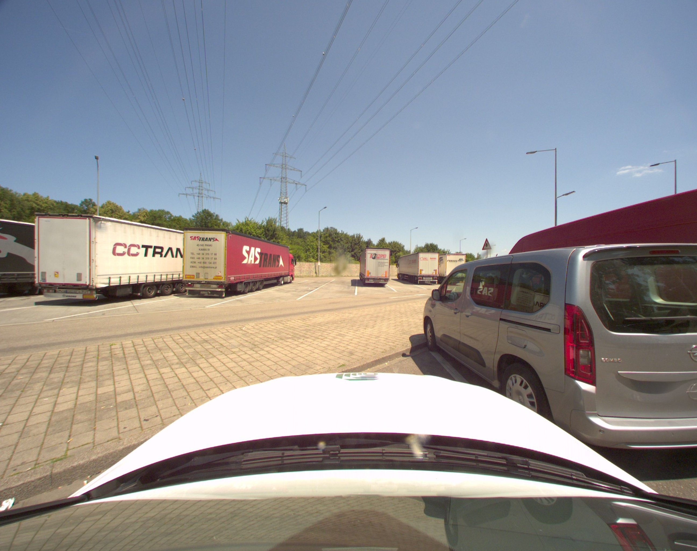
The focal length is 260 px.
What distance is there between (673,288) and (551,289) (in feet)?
4.12

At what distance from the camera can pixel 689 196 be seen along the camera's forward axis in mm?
3158

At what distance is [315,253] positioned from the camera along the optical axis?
2024 inches

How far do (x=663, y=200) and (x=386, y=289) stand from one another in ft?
68.8

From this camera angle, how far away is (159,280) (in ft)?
50.0

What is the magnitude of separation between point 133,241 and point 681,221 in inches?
727

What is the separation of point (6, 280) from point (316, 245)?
40.7 metres

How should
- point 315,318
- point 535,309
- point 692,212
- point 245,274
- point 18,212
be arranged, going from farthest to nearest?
1. point 18,212
2. point 245,274
3. point 315,318
4. point 692,212
5. point 535,309

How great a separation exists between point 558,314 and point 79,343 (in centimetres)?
853

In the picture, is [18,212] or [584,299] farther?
[18,212]

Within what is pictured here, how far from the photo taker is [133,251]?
13.5 meters

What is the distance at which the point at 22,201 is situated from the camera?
79431 mm

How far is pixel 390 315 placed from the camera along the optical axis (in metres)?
8.64

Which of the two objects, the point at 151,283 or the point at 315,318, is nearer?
the point at 315,318

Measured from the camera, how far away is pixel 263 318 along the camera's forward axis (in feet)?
29.0

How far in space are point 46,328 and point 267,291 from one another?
12.7 meters

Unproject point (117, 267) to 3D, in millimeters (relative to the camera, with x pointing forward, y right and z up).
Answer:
(12596, -11374, 337)

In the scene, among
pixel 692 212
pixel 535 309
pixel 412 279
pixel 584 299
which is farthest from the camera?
pixel 412 279

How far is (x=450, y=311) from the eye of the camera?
13.6 ft

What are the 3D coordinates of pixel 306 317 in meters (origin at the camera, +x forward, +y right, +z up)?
(8.09, -1.44, -1.34)

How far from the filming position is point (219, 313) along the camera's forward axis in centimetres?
1023

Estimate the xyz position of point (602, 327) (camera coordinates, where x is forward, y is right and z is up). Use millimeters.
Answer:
(1991, 1902, -405)
